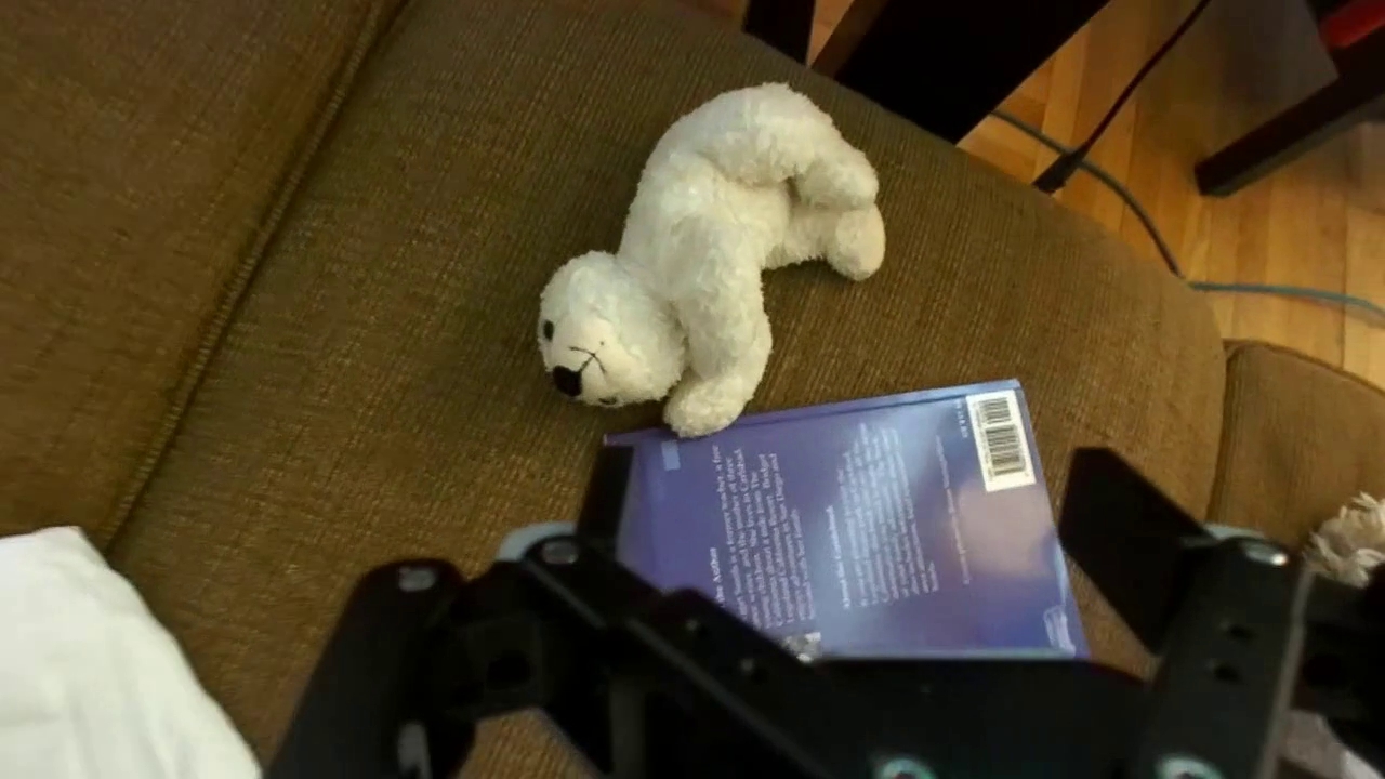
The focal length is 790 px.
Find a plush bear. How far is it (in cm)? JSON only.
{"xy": [697, 242], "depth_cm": 32.7}
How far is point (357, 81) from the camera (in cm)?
40.6
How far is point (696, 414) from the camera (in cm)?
35.9
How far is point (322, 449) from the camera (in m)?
0.35
